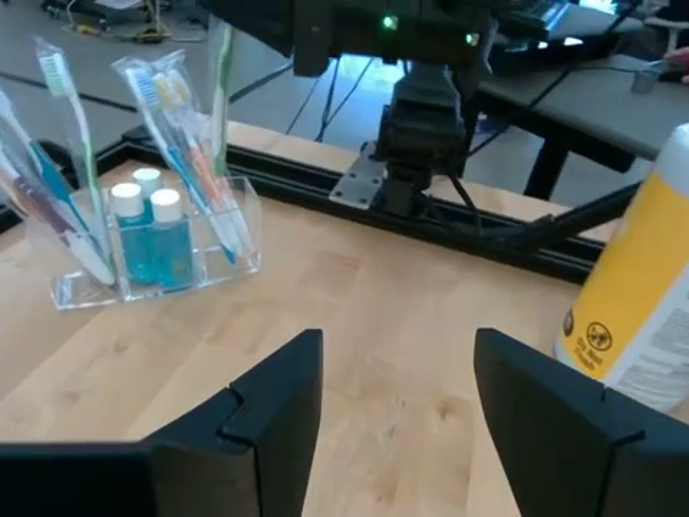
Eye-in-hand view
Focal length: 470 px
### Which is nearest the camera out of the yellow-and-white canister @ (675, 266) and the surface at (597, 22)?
I'd say the yellow-and-white canister @ (675, 266).

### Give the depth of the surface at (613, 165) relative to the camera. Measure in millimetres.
741 millimetres.

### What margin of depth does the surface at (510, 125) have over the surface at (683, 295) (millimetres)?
That's about 526 millimetres.

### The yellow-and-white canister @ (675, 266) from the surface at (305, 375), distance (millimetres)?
It's about 314 millimetres.

